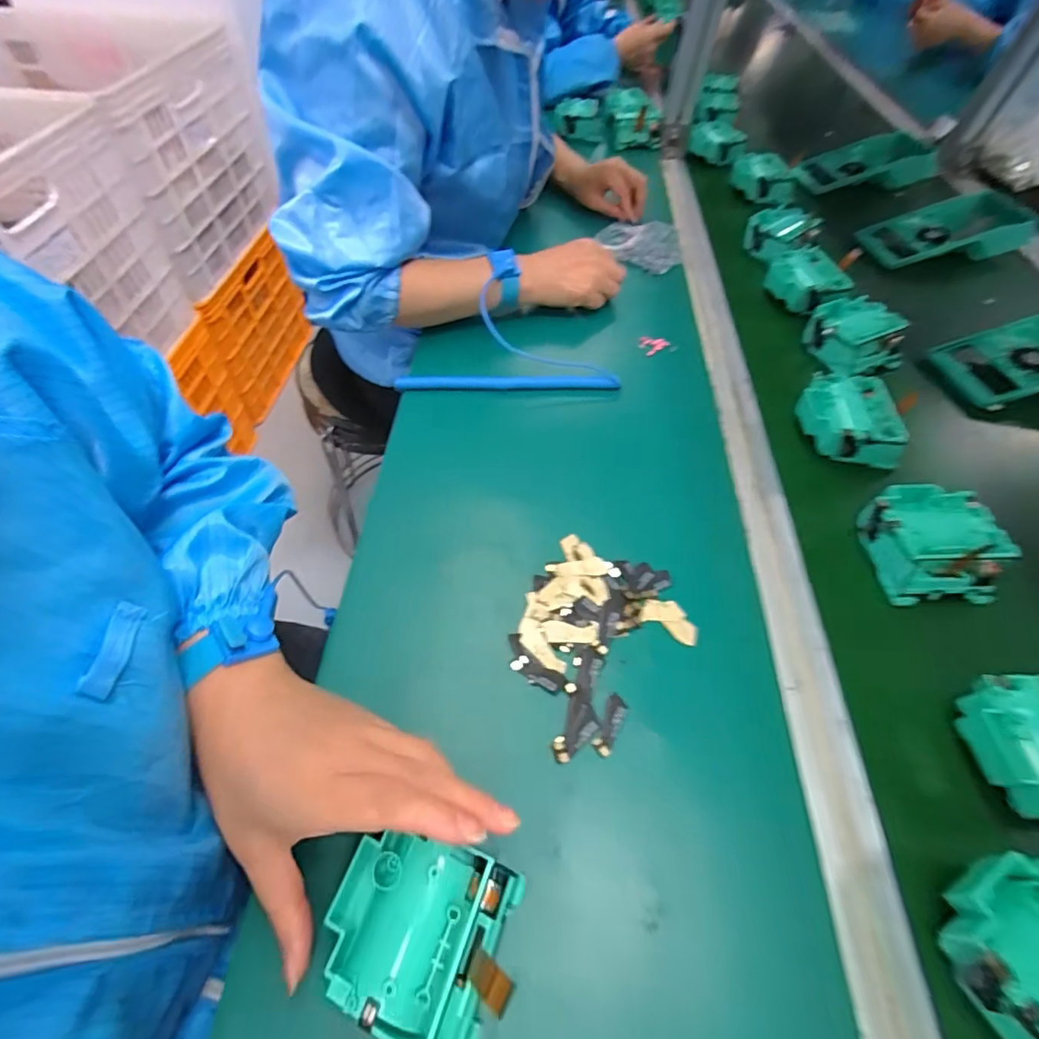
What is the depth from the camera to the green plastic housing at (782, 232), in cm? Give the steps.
Edge pixels: (744, 248), (820, 219)
True size parallel to the image plane ≈ 10.5 cm
Size in pixels = √((820 − 744)² + (248 − 219)²) = 81 px
Focal length ≈ 510 px
Distance from the camera = focal length × true size ÷ size in pixels = 510 × 10.5 ÷ 81 = 66.1 cm
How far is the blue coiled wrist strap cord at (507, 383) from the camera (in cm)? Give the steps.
Edge pixels: (395, 383), (620, 383)
True size parallel to the image plane ≈ 21.8 cm
Size in pixels = 620 − 395 = 225 px
Distance from the camera = focal length × true size ÷ size in pixels = 510 × 21.8 ÷ 225 = 49.4 cm
